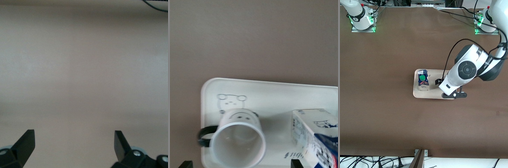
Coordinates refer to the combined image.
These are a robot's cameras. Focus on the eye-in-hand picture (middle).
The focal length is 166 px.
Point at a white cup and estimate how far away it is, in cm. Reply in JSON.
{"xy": [238, 140], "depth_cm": 37.1}
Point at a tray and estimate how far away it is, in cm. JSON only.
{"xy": [277, 92], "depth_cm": 34.9}
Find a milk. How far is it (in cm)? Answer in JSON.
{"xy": [337, 146], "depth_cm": 23.4}
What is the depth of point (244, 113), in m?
0.325
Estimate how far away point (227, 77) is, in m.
0.336
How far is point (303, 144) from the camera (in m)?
0.318
